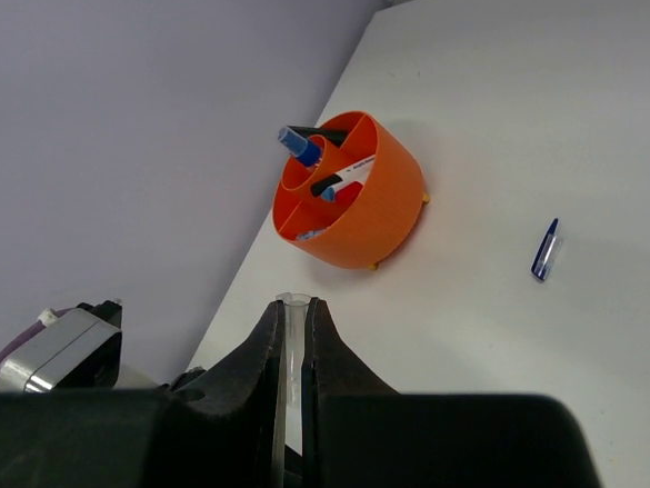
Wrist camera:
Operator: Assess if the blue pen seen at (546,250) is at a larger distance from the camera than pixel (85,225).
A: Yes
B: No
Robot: B
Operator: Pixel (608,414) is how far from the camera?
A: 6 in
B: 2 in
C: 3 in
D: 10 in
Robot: D
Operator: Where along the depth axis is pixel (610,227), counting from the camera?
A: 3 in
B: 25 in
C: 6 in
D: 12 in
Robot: D
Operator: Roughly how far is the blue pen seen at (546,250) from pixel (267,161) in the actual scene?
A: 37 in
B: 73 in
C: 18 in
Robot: C
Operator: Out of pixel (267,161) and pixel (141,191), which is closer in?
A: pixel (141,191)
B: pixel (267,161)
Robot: A
